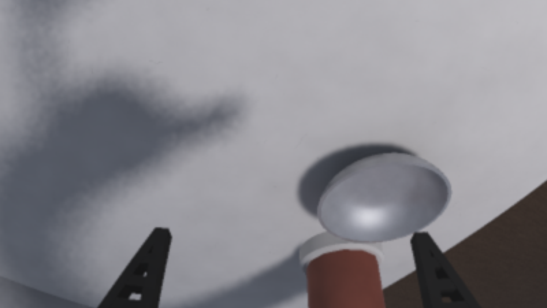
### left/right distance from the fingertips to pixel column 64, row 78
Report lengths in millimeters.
left: 157 mm

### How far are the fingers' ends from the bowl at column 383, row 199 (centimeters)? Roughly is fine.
23 cm

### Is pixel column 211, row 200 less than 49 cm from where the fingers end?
yes

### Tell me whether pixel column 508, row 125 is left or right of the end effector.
right

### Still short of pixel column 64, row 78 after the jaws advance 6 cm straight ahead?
yes

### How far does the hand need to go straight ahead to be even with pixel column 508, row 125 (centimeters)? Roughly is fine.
15 cm

